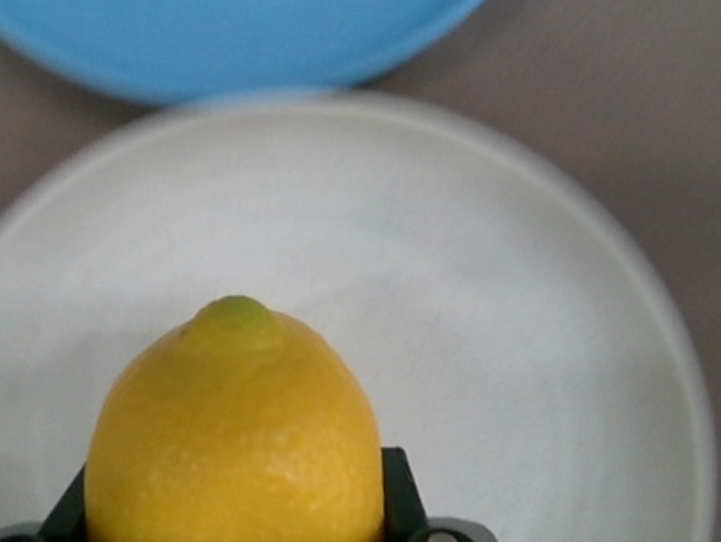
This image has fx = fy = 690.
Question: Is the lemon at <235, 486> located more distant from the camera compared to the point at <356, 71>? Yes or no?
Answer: no

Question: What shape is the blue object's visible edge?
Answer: Its visible edge is a smooth, rounded curve.

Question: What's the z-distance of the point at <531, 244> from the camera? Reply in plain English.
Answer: The camera sees the point at <531, 244> at a depth of 205 mm.

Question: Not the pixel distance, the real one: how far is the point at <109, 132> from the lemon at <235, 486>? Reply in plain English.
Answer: Taking depth into account, the point at <109, 132> and the lemon at <235, 486> are 128 mm apart.

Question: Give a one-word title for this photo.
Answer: Lemon

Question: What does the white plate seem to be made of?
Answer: It seems to be made of ceramic or plastic.

